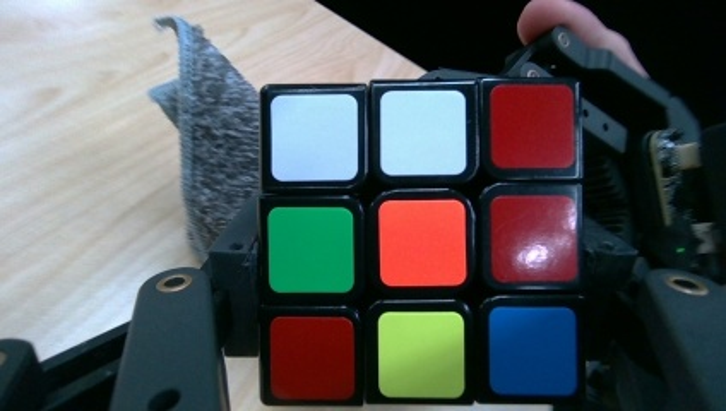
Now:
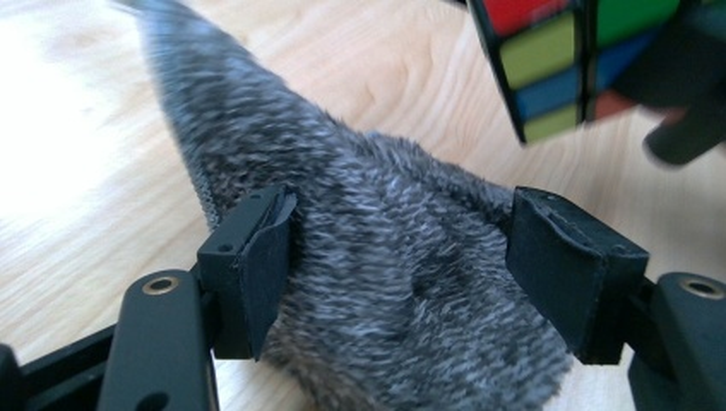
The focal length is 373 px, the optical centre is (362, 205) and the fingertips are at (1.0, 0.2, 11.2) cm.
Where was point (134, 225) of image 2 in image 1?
[108, 188]
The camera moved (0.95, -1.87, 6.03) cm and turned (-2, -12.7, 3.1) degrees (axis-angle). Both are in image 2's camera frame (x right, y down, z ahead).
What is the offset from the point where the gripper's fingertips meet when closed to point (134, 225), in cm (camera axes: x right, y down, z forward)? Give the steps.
Same point in image 1: (108, 188)
Lens distortion: small
Without the rotation = (108, 188) rotated by (2, 12.7, -3.1) degrees = (214, 188)
Disparity in x = 214 - 134 = 80 px
Pixels from centre = 214 - 362 = -148 px
Depth = (focal length * move right - pixels from centre * move ahead) / disparity = (373 * 0.95 - (-148) * 6.03) / 80 = (354.35 - (-892.44)) / 80 = 1246.79 / 80 = 15.6 cm
Right of the camera = (x - centre x) * depth / focal length = (134 - 362) * 15.6 / 373 = -9.5 cm
Down from the camera = (y - centre y) * depth / focal length = (225 - 205) * 15.6 / 373 = 0.8 cm
From the fingertips = (right, down, depth) - fingertips = (-9.5, 0.8, 15.6) - (1.0, 0.2, 11.2) = (-10.5, 0.6, 4.4) cm
Between the fingers? no
